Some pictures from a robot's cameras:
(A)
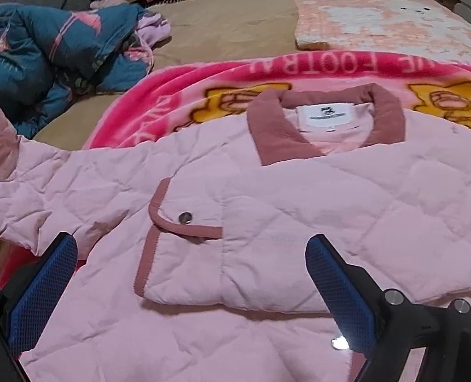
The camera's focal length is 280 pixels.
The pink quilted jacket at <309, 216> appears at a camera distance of 9.7 inches.
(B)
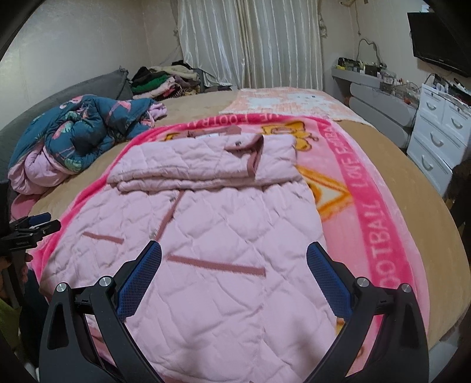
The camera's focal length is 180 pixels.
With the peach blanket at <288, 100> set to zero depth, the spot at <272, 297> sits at -33.6 inches.
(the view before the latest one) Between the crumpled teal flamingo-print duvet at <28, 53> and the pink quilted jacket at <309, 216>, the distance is 29.3 inches.
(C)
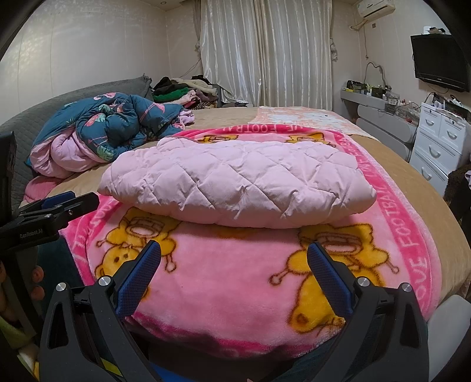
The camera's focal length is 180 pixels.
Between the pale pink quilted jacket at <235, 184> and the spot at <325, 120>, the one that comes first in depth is the pale pink quilted jacket at <235, 184>.
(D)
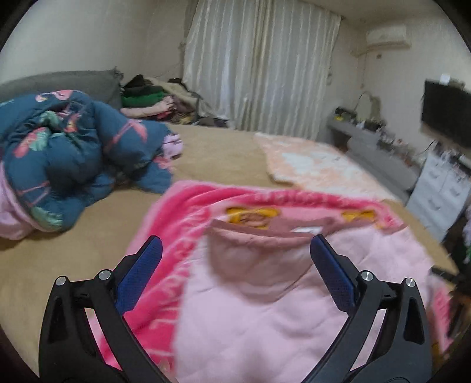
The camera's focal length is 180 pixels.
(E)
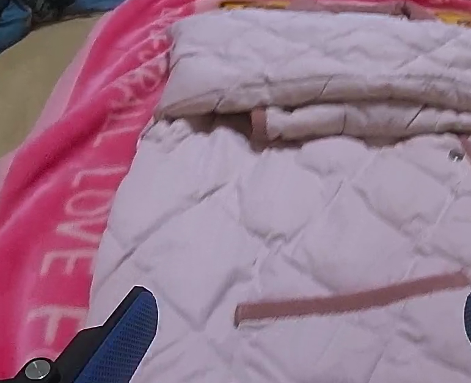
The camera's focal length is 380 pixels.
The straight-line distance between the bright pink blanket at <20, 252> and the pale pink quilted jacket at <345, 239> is 9.8 inches.
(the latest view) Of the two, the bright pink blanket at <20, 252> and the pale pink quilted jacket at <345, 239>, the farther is the bright pink blanket.
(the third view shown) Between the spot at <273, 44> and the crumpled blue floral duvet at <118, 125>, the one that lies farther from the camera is the spot at <273, 44>.
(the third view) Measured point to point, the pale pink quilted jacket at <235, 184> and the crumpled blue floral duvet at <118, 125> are 36.2 inches apart.
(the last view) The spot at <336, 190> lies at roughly 10.3 inches from the camera.
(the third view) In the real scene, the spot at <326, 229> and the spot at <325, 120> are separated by 45.0 inches, point to point.
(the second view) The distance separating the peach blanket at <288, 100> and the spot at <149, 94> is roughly 65.6 inches.
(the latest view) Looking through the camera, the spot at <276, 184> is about 10.6 inches away.
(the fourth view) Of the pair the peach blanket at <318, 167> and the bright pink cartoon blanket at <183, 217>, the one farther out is the peach blanket.
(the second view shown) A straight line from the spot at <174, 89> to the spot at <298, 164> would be 81.9 inches long.
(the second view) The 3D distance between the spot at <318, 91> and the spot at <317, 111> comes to 33.2 inches.
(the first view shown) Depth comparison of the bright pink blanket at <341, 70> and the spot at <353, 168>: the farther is the bright pink blanket at <341, 70>.
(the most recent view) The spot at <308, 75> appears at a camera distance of 11.8 inches.
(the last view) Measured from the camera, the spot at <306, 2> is 19.9 inches away.
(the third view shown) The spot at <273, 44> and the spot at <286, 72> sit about 20.8 inches from each other.
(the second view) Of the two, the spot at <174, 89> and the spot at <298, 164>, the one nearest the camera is the spot at <298, 164>.
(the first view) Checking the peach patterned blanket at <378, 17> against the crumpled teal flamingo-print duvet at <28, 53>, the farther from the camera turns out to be the peach patterned blanket.
